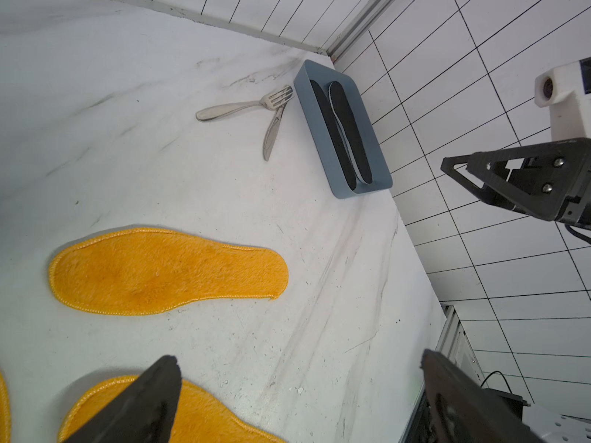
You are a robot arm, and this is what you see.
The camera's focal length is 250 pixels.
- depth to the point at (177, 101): 13 in
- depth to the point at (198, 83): 14 in
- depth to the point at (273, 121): 17 in
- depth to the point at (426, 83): 22 in
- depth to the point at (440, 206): 24 in
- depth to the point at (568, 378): 21 in
